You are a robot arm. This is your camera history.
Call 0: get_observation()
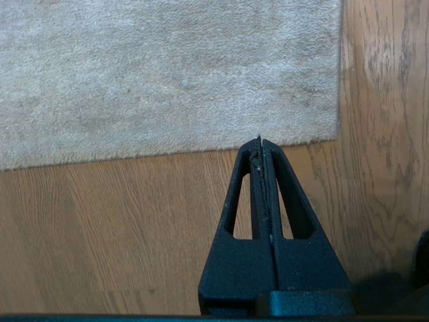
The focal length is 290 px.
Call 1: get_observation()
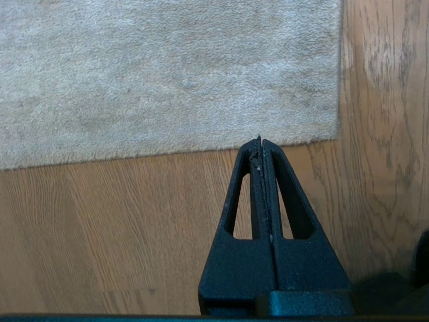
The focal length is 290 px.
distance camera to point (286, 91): 45.5 cm.
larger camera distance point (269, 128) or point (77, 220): Point (77, 220).
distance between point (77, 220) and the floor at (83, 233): 2.9 cm.
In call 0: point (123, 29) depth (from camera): 46.6 cm.
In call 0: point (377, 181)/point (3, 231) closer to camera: Point (377, 181).
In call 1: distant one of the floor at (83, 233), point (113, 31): The floor at (83, 233).
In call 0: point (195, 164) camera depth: 52.1 cm.
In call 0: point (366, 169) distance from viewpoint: 49.2 cm.
